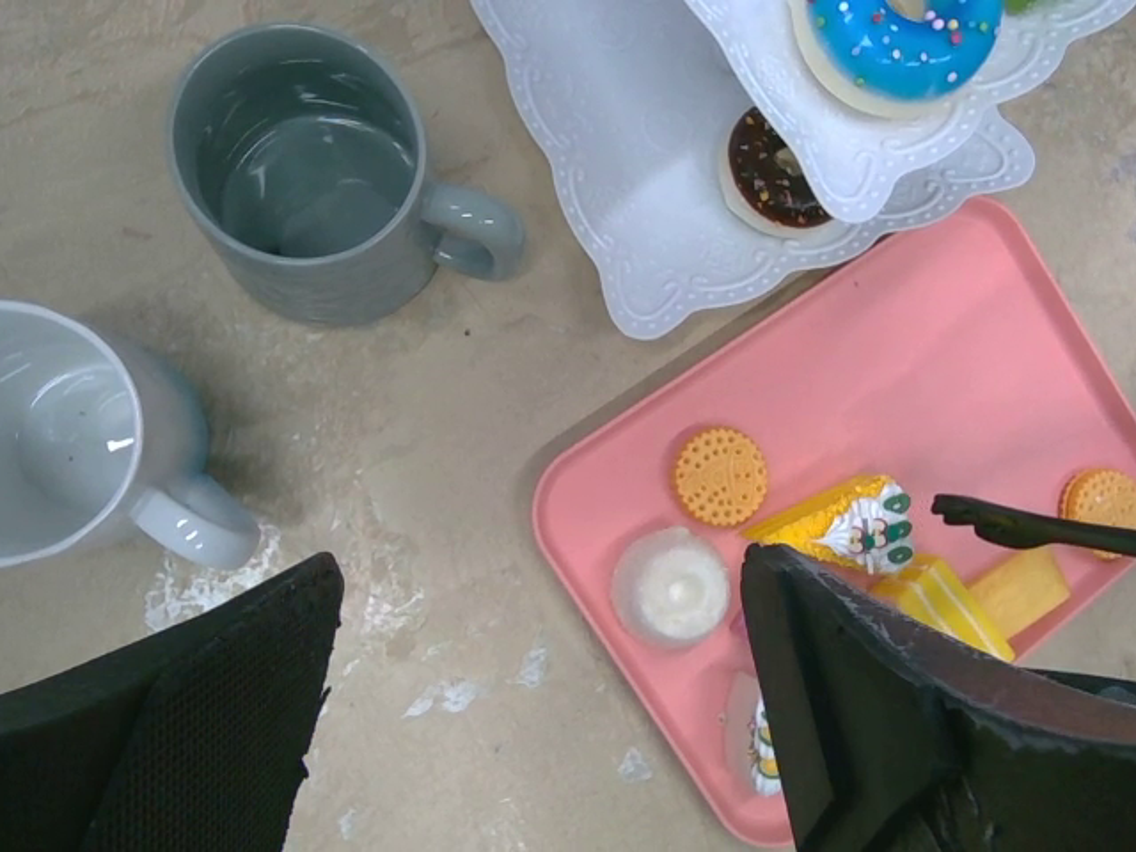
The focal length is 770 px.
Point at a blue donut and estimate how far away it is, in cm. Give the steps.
Position in the image: (904, 57)
Endpoints: (824, 50), (991, 50)
Size in the image = 991 - 824 = 167 px
Real size ≈ 5.3 cm
Distance = focal length * real size / size in the image = 770 * 5.3 / 167 = 24.4 cm
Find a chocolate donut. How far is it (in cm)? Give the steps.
Position in the image: (762, 178)
Endpoints: (731, 129), (794, 234)
Size in the image = sqrt((794 - 731)^2 + (234 - 129)^2) = 122 px
Real size ≈ 5.9 cm
Distance = focal length * real size / size in the image = 770 * 5.9 / 122 = 37.2 cm
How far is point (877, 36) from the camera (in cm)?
23.3
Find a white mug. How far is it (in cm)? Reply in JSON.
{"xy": [25, 426], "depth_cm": 31.6}
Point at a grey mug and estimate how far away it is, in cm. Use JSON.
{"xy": [329, 220], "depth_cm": 34.9}
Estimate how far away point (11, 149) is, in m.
0.33
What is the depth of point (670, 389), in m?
0.37
